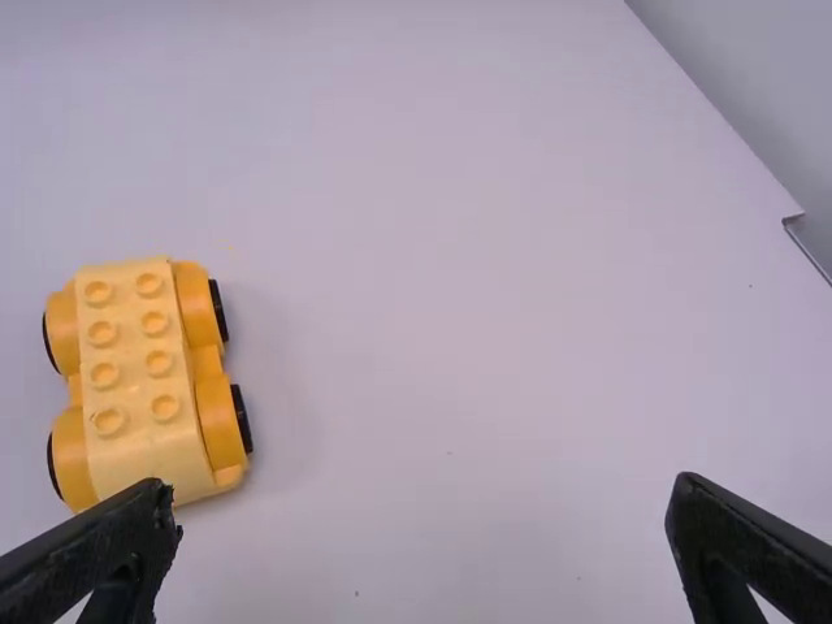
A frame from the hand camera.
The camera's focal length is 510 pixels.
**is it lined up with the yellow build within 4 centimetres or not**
No.

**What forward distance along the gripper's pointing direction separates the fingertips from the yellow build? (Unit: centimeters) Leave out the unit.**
8.0

